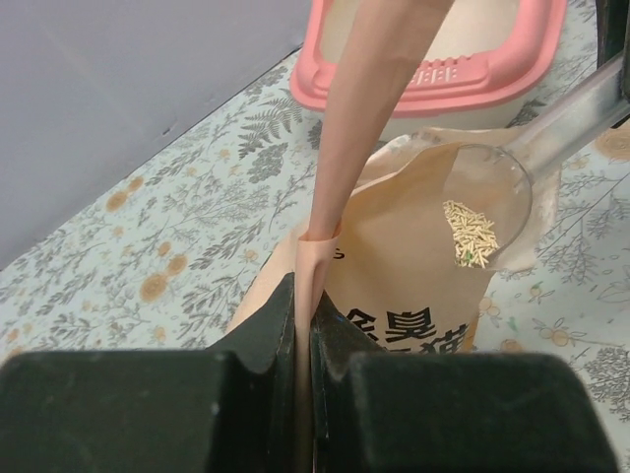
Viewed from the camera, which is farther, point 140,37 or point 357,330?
point 140,37

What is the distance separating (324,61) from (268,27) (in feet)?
0.832

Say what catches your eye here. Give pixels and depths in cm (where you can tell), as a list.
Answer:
- clear scoop [484, 197]
- peach bag [394, 281]: 14.3 cm

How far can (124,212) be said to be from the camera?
58.6 centimetres

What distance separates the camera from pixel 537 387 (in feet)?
0.104

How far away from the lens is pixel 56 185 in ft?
2.017

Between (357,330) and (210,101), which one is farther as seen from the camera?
(210,101)

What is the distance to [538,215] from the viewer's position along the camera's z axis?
0.184 meters

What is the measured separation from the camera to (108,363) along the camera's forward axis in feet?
0.108

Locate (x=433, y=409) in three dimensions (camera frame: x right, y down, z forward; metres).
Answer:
(0.010, 0.013, 0.030)

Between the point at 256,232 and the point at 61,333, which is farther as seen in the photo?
the point at 61,333

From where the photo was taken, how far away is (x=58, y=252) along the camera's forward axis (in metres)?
0.595

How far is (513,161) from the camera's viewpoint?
180 millimetres

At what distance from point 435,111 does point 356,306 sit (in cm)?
28.9

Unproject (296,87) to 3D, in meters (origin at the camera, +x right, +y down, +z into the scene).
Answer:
(-0.012, -0.180, 0.454)

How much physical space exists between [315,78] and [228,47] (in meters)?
0.275

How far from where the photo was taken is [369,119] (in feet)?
0.280

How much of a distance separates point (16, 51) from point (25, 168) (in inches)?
6.59
